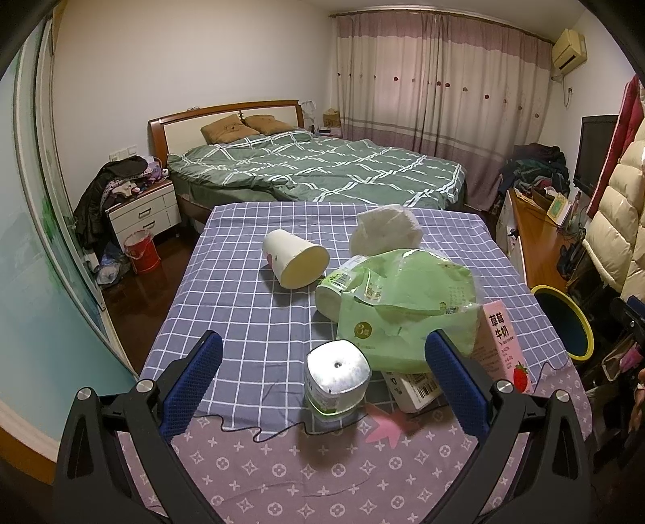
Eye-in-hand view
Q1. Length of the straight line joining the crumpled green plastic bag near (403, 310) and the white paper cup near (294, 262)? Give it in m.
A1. 0.16

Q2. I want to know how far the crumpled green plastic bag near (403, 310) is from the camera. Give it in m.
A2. 0.22

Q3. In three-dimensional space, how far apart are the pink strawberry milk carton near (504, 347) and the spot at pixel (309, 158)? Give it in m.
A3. 1.77

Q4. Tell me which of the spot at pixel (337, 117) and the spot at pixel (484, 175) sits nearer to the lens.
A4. spot at pixel (484, 175)

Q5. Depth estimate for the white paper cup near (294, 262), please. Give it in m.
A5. 0.33

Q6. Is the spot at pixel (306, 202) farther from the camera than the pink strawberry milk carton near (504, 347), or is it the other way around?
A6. spot at pixel (306, 202)

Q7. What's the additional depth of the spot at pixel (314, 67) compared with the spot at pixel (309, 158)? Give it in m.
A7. 0.92

